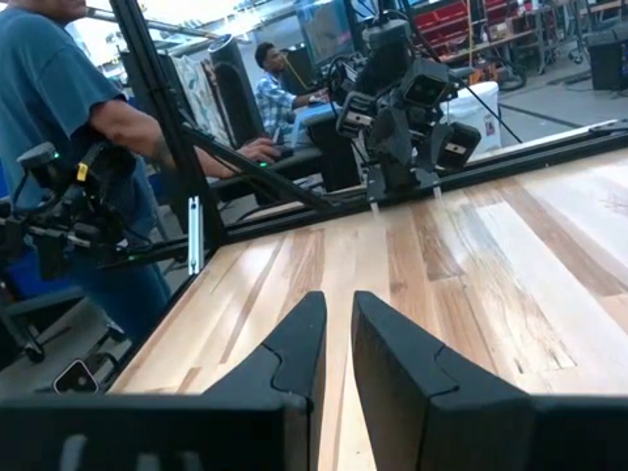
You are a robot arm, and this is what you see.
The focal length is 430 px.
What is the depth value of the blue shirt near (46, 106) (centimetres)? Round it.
Its depth is about 80 cm.
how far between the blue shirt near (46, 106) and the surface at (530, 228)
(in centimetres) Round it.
That's roughly 87 cm.
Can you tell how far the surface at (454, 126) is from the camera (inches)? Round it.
22 in from the camera.
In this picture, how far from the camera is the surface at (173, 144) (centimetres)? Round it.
75 cm or so.
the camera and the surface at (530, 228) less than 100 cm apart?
yes
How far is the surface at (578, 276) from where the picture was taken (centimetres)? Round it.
It's 40 cm away.
